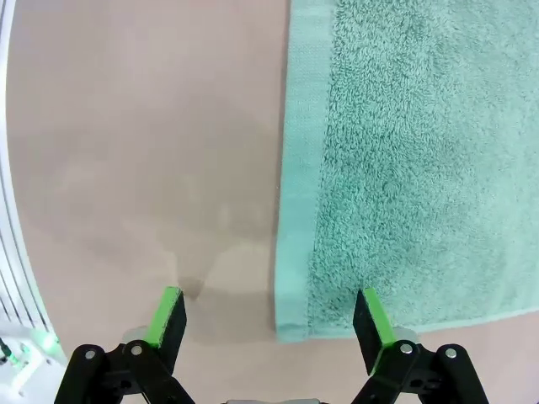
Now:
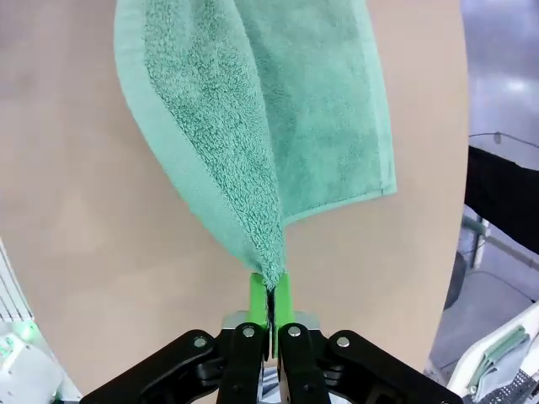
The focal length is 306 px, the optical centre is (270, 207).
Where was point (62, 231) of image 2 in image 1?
[167, 278]
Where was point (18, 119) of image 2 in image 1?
[109, 18]
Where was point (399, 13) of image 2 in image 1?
out of view
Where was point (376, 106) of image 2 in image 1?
out of view
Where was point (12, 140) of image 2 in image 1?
[83, 61]
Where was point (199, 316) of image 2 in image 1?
out of view
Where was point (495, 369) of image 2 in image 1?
out of view
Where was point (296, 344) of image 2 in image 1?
on the gripper
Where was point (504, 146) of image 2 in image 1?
out of view
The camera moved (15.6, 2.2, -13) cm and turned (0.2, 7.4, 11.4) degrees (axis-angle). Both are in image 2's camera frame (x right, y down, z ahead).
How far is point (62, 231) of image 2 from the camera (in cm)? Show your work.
In image 1: (167, 278)
Lens distortion: too large to triangulate
Depth by eye ≈ 26.8 cm
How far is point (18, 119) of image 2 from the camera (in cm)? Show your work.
In image 1: (109, 18)
Lens distortion: too large to triangulate
Depth by eye ≈ 22.2 cm
